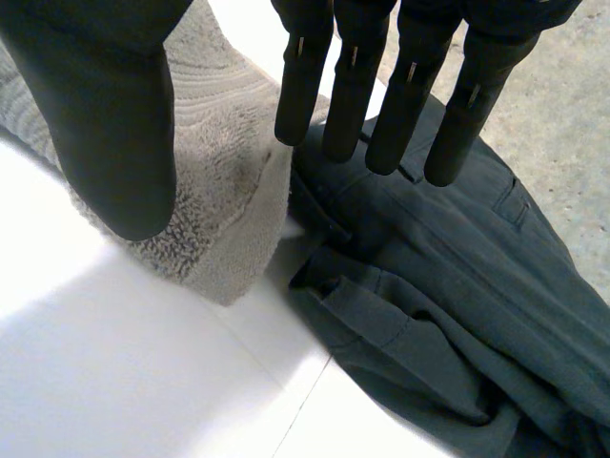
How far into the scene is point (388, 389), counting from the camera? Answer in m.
0.168 m
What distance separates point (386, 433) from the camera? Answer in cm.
16.0 cm
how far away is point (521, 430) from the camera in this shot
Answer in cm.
17.9 cm
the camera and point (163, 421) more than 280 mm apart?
no
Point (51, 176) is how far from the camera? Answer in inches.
5.3 in
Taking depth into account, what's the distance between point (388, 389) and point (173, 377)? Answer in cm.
9.5 cm
